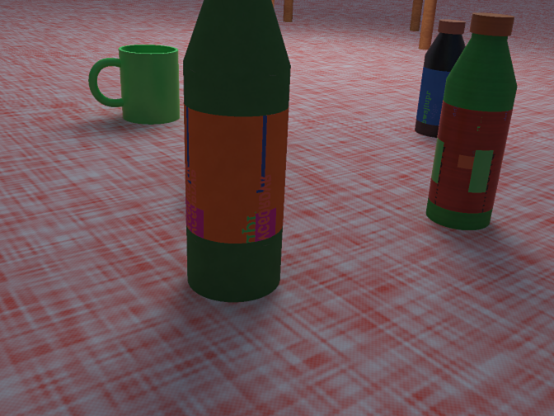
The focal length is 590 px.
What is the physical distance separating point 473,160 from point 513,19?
0.10 meters

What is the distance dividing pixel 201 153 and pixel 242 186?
2.9 cm

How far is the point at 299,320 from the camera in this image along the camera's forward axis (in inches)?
13.62

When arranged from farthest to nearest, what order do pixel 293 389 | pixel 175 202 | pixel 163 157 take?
1. pixel 163 157
2. pixel 175 202
3. pixel 293 389

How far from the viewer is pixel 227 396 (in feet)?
0.94

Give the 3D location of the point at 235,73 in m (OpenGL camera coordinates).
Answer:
(-0.021, 0.069, -0.307)

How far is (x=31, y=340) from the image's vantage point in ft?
1.05

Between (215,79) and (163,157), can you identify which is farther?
(163,157)

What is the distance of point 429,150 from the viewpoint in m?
0.66

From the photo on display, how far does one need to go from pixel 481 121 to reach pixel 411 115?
38.1cm

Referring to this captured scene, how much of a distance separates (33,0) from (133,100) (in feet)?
5.06

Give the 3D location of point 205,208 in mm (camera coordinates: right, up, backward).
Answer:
(-41, 0, -341)

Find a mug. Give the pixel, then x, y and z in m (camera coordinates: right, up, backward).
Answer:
(143,83), at (-0.153, 0.142, -0.688)

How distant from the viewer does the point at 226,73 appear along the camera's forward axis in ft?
1.01

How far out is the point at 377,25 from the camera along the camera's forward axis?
184.3 centimetres

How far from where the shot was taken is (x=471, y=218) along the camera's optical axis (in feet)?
1.53

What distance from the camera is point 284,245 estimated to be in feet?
1.42

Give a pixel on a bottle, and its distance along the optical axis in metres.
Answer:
[437,74], 0.685 metres

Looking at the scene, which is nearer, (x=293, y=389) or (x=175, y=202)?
(x=293, y=389)
